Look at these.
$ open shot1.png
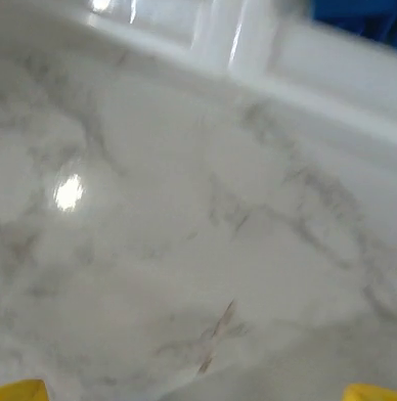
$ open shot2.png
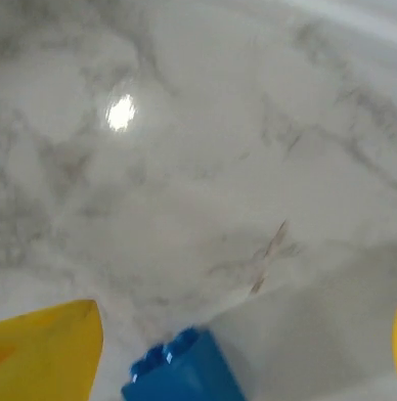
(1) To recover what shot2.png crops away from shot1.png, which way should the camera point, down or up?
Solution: up
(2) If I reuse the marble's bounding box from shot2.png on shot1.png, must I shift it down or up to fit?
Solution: down
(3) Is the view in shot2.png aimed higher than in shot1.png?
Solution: no
